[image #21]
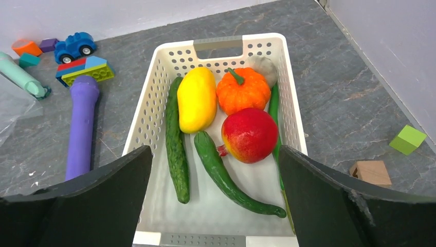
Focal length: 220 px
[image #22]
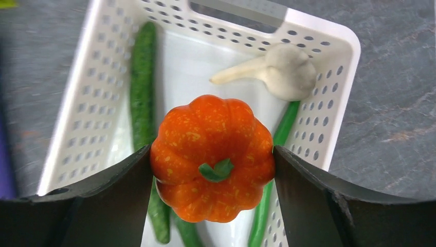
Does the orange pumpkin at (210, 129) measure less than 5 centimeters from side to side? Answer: No.
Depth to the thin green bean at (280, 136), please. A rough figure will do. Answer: 24 centimeters.
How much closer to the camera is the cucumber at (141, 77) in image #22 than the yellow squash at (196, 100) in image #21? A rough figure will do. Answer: 11 centimeters.
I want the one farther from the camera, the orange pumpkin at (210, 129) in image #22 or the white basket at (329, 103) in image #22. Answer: The white basket.
